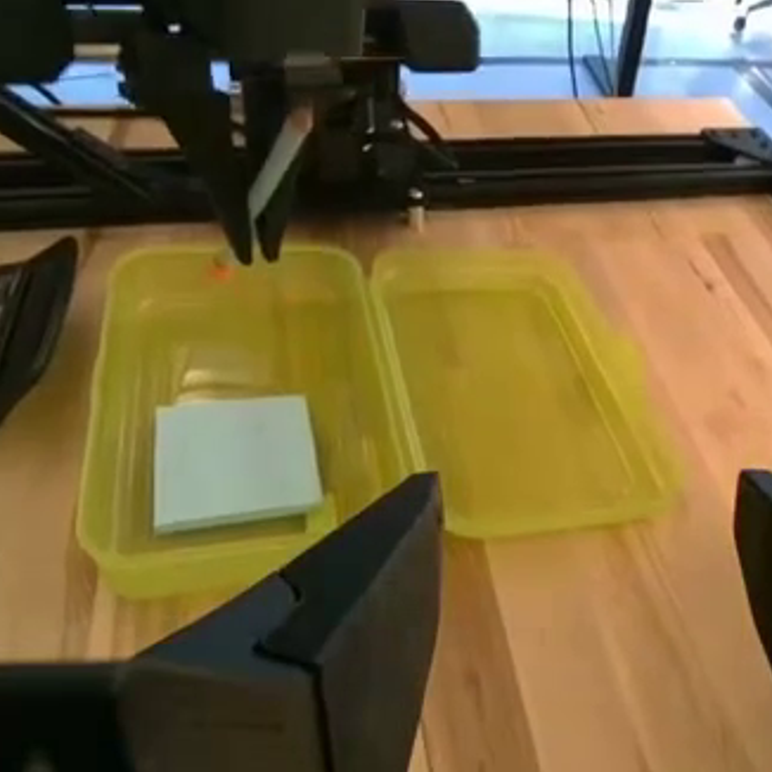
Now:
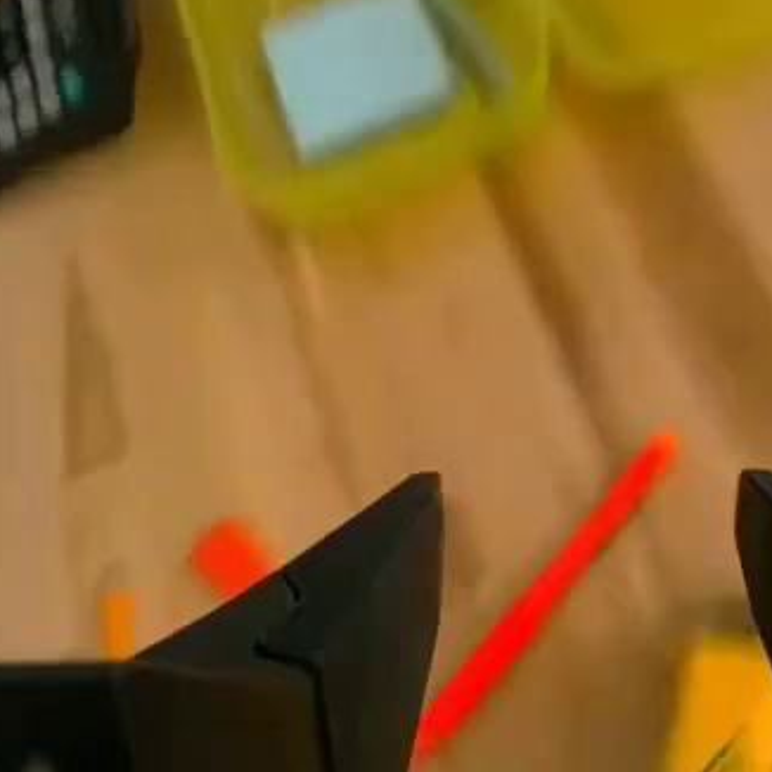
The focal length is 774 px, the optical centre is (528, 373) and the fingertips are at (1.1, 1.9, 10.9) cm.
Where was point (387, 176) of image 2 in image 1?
[223, 567]
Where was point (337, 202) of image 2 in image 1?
[166, 577]
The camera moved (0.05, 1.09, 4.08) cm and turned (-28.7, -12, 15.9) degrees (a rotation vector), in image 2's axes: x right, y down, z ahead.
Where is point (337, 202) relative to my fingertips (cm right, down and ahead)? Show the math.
Same point in image 1: (166, 577)
Lens distortion: too large to triangulate
Estimated depth ≈ 32.4 cm
Right of the camera = (x − centre x) × depth ÷ focal length = (337 − 528) × 32.4 ÷ 774 = -8.0 cm
Down from the camera = (y − centre y) × depth ÷ focal length = (202 − 373) × 32.4 ÷ 774 = -7.2 cm
Offset = (right, down, depth) − fingertips = (-8.0, -7.2, 32.4) − (1.1, 1.9, 10.9) = (-9.1, -9.1, 21.5) cm
Between the fingers? no
